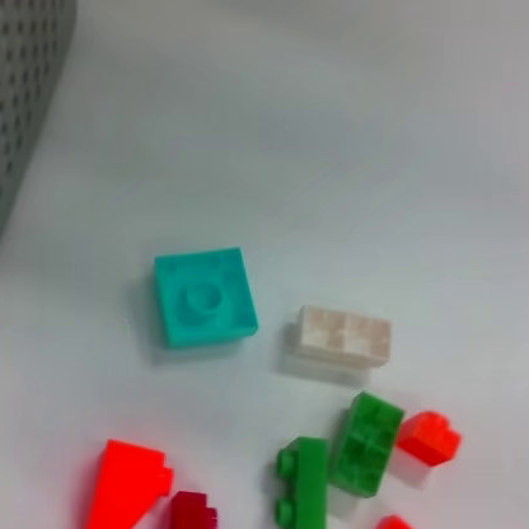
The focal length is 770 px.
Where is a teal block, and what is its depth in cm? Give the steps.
Location: (205, 296)
Endpoints: (197, 252), (213, 345)
Apparent size = sqrt((213 - 197)^2 + (345 - 252)^2) = 94 px
Real size: about 3.4 cm
Depth = focal length * real size / apparent size = 770 * 3.4 / 94 = 27.9 cm
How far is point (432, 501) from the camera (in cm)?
26.3
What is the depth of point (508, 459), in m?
0.271
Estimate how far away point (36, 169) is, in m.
0.287
